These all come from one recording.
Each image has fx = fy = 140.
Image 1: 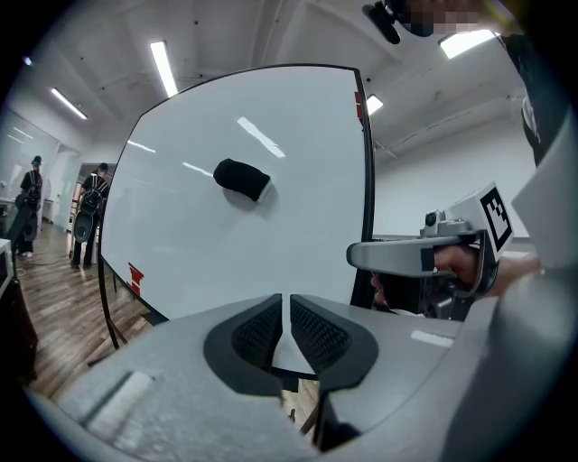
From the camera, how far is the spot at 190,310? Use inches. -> 10.3 inches.
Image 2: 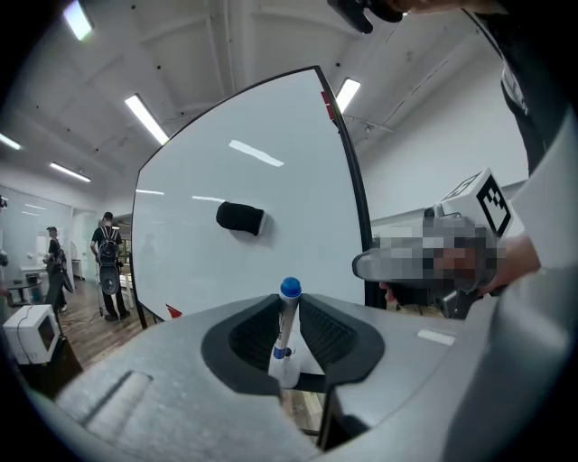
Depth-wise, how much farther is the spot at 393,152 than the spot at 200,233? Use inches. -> 77.9 inches.
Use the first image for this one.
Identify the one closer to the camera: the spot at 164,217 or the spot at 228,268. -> The spot at 228,268.
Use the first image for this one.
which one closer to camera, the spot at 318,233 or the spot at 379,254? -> The spot at 379,254.
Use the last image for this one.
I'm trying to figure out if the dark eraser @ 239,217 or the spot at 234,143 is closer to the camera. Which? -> The dark eraser @ 239,217.
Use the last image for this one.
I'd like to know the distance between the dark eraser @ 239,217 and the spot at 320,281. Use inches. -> 8.2 inches.
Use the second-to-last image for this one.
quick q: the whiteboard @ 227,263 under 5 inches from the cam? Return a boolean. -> False
